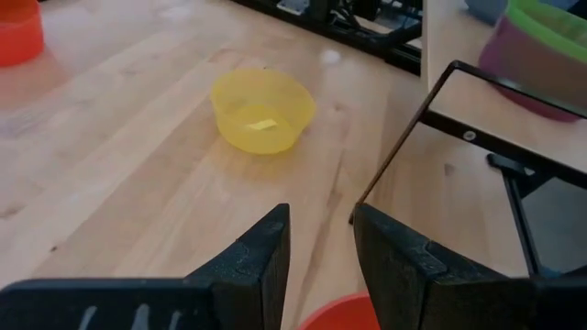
The yellow bowl at <263, 104> less wide than 21 cm?
Options: Yes | No
Yes
I'm wondering how far the orange bowl at <347, 314> is from the yellow bowl at <263, 104>.
Options: 67.6 cm | 27.9 cm | 43.5 cm | 105.2 cm
27.9 cm
Give the depth of the yellow bowl at <263, 104> relative to the camera.
Options: 83.0 cm | 39.0 cm | 176.6 cm
39.0 cm
